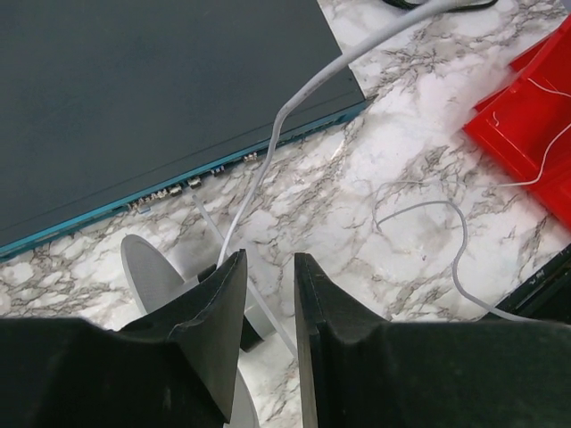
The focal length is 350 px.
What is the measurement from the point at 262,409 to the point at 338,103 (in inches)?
14.28

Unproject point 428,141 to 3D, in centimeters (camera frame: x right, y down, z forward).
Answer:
(18.8, -10.3, 46.4)

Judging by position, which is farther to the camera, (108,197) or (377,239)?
(377,239)

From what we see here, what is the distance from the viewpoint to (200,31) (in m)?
0.39

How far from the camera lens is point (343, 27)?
1.524 ft

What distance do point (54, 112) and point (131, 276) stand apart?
243 mm

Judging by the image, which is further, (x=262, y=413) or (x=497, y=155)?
(x=497, y=155)

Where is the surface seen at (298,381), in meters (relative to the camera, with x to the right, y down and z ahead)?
(0.012, 0.190, 0.407)

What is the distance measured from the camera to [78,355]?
0.121 feet

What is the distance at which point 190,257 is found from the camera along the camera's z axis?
0.40 meters

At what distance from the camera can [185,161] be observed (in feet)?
1.22

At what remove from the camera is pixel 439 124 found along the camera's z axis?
1.537 ft

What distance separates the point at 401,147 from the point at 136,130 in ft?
1.06

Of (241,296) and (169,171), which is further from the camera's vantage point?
(169,171)

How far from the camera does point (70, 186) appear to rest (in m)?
0.35

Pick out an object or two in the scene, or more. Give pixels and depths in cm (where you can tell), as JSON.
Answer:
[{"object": "very thin white wire", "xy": [294, 102]}, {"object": "grey spool", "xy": [147, 272], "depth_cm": 26.4}]

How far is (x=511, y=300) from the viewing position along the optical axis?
0.46m

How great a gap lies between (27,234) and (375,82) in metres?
0.44
